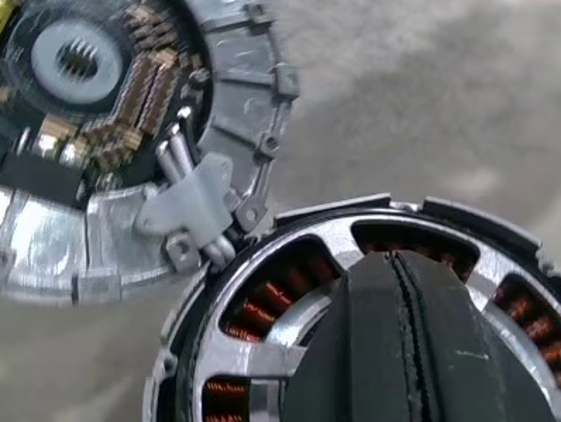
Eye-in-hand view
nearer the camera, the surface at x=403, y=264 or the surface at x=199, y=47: the surface at x=403, y=264
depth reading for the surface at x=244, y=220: 3.9 in
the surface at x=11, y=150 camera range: 3.5 in
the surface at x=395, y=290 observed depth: 2.9 in
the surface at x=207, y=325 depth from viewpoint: 4.2 in
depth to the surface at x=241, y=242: 4.1 in
